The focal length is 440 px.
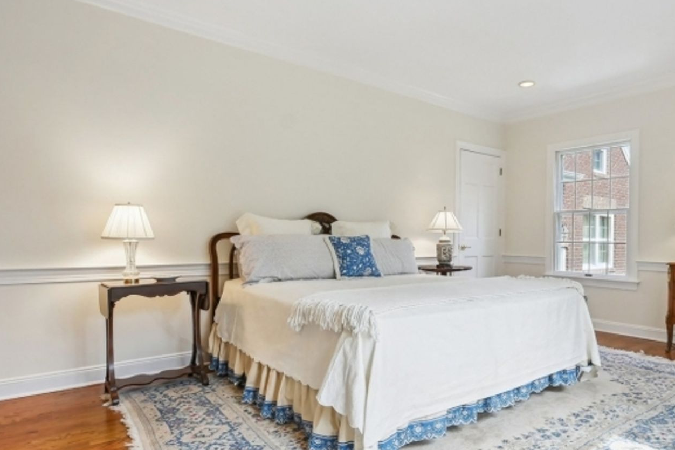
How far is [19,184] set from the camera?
3.07 metres

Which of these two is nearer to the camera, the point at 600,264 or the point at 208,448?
the point at 208,448

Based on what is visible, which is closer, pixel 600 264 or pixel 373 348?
pixel 373 348

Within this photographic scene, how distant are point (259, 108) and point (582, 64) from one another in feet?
9.71

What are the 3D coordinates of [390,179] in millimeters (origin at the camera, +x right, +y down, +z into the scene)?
(594, -479, 4690)

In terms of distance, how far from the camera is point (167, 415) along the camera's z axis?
2.63 m

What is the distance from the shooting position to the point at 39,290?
3122 mm

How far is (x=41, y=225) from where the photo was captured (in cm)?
313

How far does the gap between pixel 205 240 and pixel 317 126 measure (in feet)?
4.78

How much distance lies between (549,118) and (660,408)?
3.75 m

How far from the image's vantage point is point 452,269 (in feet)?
14.7

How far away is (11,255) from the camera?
120 inches

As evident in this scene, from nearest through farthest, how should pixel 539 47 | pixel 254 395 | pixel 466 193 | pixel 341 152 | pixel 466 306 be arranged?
pixel 466 306 → pixel 254 395 → pixel 539 47 → pixel 341 152 → pixel 466 193

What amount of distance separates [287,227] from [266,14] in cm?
160

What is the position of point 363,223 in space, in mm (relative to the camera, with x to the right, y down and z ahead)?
(270, -7, 4120)

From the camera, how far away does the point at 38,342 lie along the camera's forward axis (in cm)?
310

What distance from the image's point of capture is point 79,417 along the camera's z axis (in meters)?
2.66

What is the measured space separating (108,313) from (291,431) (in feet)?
4.42

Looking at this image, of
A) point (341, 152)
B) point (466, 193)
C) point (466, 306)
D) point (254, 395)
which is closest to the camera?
point (466, 306)

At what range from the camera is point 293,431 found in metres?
2.35

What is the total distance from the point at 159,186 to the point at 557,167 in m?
4.32

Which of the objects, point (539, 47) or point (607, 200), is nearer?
point (539, 47)

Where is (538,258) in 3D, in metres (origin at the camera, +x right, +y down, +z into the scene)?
(2.53, 0.41, 5.22)
